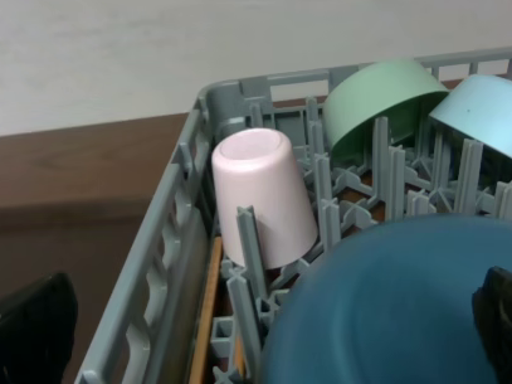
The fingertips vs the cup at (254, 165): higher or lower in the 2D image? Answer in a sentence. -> The fingertips are lower in the 2D image.
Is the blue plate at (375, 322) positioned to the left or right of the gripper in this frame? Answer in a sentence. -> To bring the tool in line with the blue plate at (375, 322), nudge it right.
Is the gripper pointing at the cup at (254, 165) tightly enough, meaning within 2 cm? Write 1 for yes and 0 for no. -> 0
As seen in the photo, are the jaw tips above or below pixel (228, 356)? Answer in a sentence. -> In the photo, the jaw tips are above pixel (228, 356).
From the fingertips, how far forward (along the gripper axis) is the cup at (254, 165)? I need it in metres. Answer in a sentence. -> Counting only the direction the gripper points, the cup at (254, 165) is ahead of the jaw tips by 0.168 m.
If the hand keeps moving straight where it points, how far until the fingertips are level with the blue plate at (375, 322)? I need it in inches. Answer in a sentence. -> Along the gripper's pointing direction, the blue plate at (375, 322) lies ahead of the fingertips by 1.7 in.
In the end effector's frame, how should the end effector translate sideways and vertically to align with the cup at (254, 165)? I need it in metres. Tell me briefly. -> Shift 0.010 m to the left and 0.045 m down.
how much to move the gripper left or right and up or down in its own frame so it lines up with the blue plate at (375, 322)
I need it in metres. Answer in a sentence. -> Move the gripper 0.041 m to the right and 0.052 m down.
